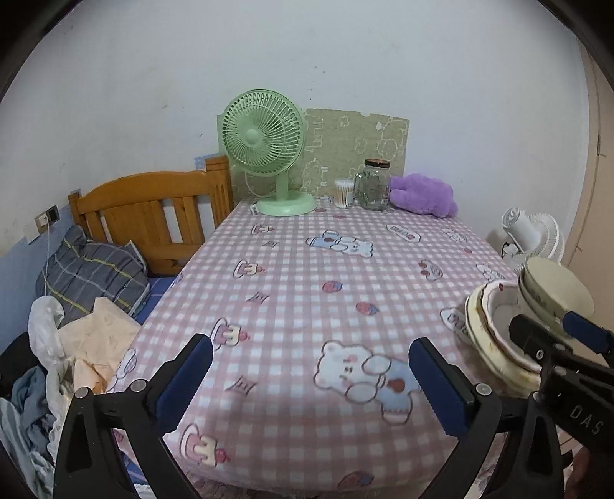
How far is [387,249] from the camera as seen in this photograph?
460 mm

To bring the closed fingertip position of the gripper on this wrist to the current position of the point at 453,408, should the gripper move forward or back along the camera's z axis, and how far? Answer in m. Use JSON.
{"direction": "back", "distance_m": 0.070}

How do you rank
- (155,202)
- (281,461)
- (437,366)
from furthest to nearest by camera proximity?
(155,202), (281,461), (437,366)

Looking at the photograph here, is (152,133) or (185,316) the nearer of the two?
(185,316)

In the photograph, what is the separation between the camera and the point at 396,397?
0.21 m

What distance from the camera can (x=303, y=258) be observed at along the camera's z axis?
1.403 feet

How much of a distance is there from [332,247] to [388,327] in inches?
8.42

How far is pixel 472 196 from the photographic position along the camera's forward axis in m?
0.68

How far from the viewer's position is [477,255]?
454 mm

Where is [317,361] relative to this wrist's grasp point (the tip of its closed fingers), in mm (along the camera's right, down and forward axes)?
(9, 70, 122)

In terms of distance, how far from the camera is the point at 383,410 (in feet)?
0.65

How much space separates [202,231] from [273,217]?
1.255 feet

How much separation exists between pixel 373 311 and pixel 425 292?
106 millimetres

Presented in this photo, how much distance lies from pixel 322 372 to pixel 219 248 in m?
0.33

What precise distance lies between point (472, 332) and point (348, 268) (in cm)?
23.3

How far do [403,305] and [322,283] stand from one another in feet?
0.42

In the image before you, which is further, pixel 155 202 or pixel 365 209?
pixel 155 202

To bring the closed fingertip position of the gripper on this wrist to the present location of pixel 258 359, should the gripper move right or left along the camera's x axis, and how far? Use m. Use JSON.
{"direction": "left", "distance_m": 0.059}

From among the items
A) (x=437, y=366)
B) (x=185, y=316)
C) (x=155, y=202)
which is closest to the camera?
(x=437, y=366)

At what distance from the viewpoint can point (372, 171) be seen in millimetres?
582

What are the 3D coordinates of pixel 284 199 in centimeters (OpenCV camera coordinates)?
(-6.8, -19.2, 63.3)

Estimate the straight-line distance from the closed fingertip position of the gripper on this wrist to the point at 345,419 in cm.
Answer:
13.3

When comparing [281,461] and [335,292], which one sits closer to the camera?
[281,461]

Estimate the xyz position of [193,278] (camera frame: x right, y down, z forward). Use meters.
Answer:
(-0.200, 0.017, 0.373)

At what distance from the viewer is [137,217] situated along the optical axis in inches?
29.97

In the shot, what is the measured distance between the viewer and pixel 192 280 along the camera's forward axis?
1.203 feet

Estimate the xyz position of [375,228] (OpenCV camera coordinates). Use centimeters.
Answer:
(15.6, -9.4, 53.9)
